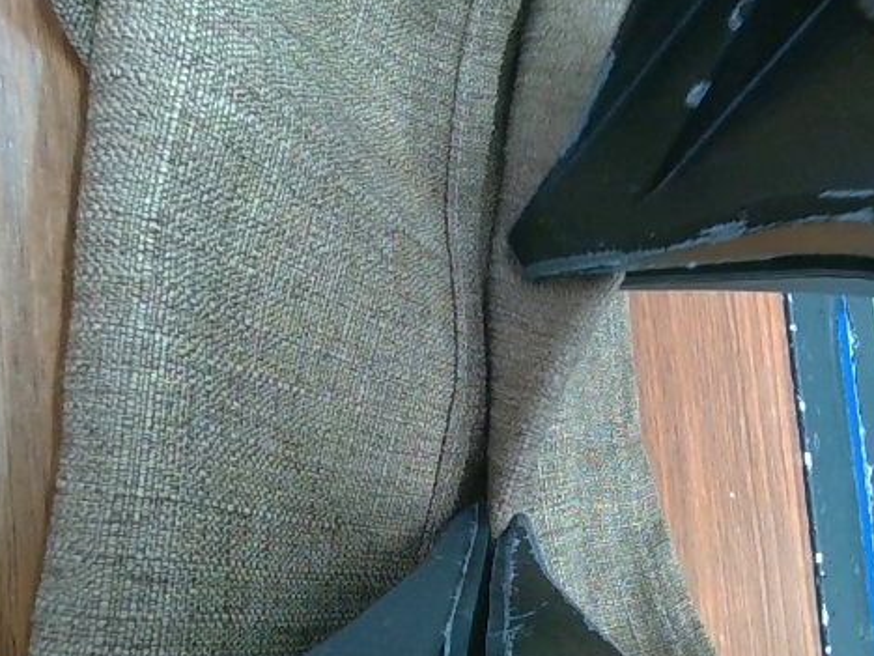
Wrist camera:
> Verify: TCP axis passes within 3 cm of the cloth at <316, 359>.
No.
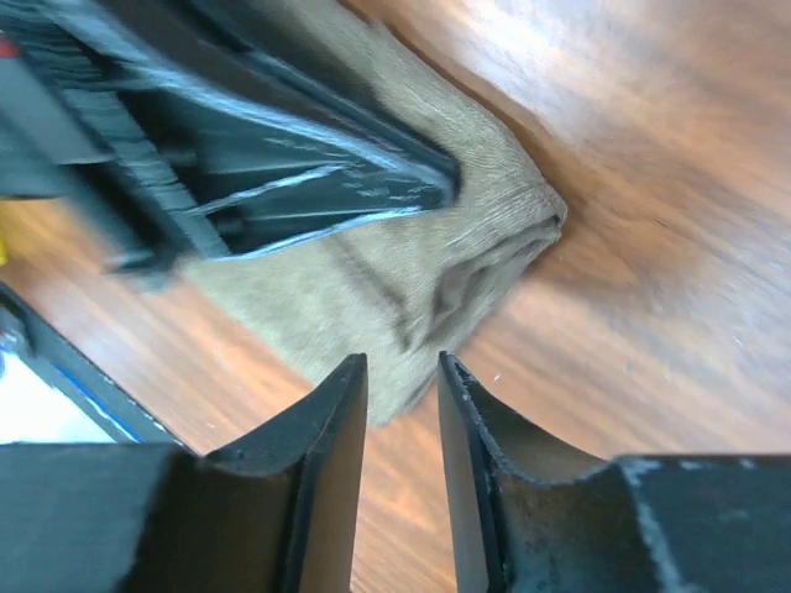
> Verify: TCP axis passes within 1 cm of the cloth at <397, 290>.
No.
